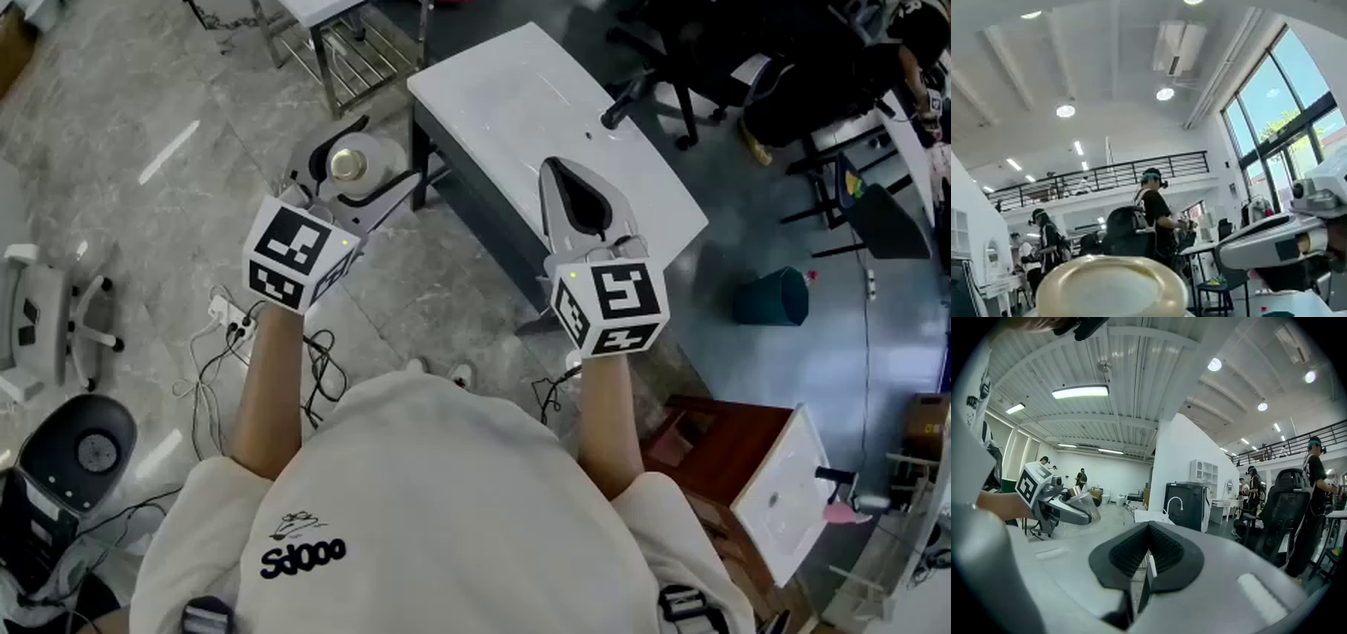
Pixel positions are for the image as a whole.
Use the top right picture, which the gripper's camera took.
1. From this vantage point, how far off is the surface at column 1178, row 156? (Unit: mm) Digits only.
6969
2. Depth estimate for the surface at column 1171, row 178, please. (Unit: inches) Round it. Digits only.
258
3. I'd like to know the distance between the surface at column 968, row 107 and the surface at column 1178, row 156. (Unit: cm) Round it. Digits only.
654
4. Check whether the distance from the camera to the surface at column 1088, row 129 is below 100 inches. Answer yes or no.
No
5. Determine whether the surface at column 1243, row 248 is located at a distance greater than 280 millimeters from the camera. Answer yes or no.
No
